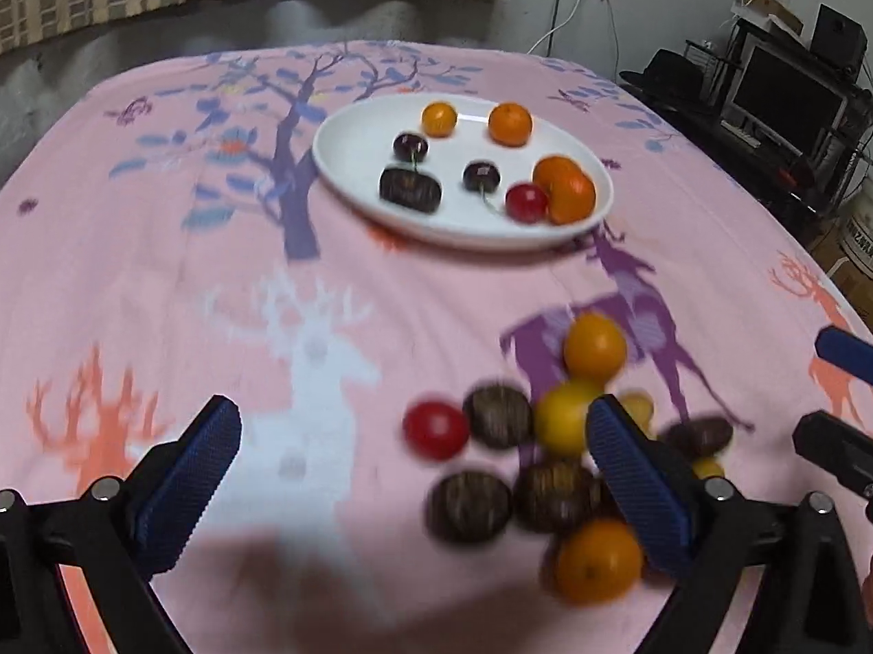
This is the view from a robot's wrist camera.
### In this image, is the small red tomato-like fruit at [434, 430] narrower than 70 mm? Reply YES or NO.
YES

